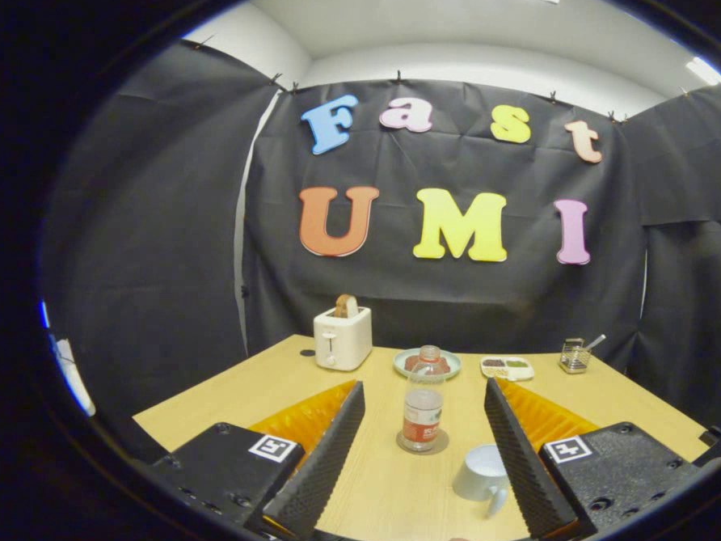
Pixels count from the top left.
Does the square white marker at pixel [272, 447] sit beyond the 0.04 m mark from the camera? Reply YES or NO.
YES
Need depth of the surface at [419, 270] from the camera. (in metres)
0.939 m or so.
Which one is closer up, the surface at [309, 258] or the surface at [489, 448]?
It looks like the surface at [489, 448] is nearer.
